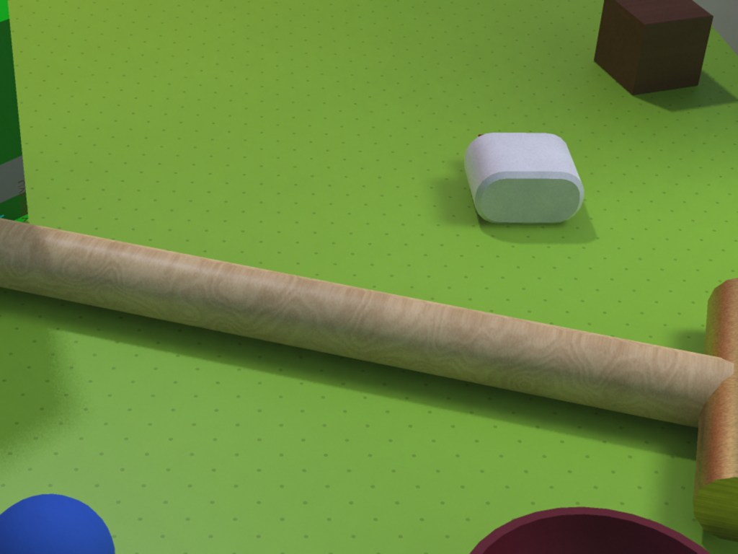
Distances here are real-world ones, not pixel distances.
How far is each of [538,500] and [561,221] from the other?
0.165 meters

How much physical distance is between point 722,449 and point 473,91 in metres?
0.282

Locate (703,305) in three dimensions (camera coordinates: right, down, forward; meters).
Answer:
(0.129, 0.011, 0.540)

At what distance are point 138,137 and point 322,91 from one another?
96 mm

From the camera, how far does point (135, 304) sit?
1.639 feet

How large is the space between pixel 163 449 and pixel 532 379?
0.126 meters

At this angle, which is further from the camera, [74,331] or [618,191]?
[618,191]

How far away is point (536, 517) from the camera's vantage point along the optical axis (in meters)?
0.404

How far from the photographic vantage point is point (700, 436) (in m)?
0.455

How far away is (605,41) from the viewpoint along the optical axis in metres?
0.694

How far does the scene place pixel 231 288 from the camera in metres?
0.491

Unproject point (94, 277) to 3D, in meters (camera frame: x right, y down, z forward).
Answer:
(-0.098, 0.000, 0.499)

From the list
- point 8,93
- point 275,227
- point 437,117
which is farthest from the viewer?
point 437,117

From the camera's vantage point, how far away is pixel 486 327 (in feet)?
1.571

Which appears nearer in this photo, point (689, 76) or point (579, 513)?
point (579, 513)

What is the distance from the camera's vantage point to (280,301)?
19.21 inches

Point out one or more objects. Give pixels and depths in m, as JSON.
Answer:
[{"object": "plug", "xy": [522, 178], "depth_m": 0.564}]

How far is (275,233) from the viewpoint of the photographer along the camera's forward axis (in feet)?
1.846
